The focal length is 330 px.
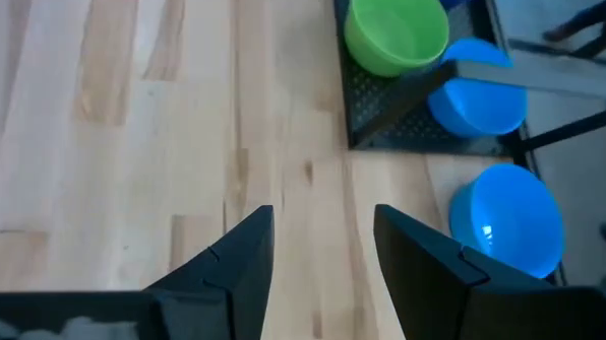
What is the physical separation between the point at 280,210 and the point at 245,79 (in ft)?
0.460

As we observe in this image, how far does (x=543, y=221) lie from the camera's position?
1.189 ft

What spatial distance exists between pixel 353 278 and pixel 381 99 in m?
0.202

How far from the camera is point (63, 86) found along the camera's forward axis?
285 mm

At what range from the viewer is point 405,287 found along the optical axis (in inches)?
3.34

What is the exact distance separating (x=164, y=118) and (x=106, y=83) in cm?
6.0

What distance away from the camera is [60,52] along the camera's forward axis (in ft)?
0.959

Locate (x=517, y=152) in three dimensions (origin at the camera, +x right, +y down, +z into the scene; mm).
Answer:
(270, -22, 414)

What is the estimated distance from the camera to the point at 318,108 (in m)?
0.357

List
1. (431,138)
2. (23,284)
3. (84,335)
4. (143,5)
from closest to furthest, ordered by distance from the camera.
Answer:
(84,335) < (23,284) < (143,5) < (431,138)

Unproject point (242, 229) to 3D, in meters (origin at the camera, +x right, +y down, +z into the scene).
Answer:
(-0.016, 0.015, 0.085)

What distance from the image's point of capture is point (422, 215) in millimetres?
359

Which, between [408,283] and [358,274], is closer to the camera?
[408,283]

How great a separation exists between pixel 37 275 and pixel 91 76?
17.2 centimetres

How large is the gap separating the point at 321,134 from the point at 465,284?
0.967 feet

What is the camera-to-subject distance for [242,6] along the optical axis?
0.365 meters

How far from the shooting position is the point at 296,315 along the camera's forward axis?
0.291 m

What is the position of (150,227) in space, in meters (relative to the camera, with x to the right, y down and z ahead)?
(-0.128, 0.049, 0.276)

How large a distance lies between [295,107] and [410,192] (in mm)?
156

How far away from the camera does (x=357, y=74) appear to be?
0.384 m

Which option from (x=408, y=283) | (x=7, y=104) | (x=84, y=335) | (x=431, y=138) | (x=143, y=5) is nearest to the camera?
(x=84, y=335)

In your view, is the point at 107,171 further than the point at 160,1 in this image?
No

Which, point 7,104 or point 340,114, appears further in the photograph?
point 340,114
